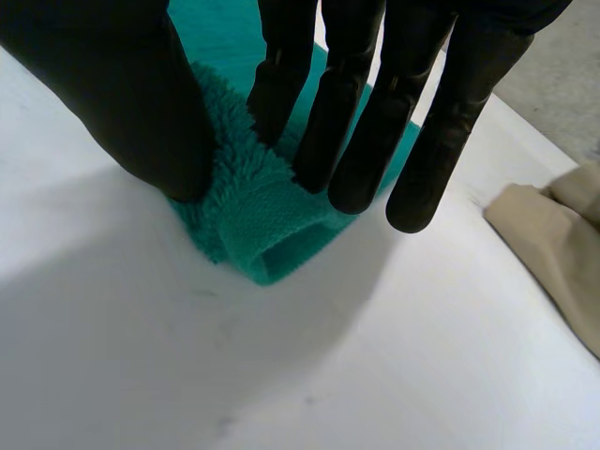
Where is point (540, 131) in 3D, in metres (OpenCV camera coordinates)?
(0.350, -0.130, 0.525)

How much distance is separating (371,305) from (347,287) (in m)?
0.011

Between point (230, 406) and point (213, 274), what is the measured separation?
0.037m

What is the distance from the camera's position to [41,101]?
11.9cm

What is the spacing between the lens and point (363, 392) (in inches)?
4.29

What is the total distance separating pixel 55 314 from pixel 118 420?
1.09 inches

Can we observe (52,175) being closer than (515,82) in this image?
Yes

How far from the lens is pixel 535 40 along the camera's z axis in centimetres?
49.3

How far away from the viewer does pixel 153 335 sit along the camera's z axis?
0.090m

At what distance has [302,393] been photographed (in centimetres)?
10.0

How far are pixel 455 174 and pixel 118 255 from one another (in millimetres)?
217

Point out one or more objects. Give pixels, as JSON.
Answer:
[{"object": "towel", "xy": [262, 220]}]

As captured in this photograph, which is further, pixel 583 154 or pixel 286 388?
pixel 583 154

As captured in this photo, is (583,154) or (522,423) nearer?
(522,423)

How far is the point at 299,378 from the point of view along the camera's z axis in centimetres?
10.2

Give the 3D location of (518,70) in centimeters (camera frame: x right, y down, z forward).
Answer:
(31.2, -21.3, 51.4)

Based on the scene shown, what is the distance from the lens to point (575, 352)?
177 millimetres

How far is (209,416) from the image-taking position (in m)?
0.085
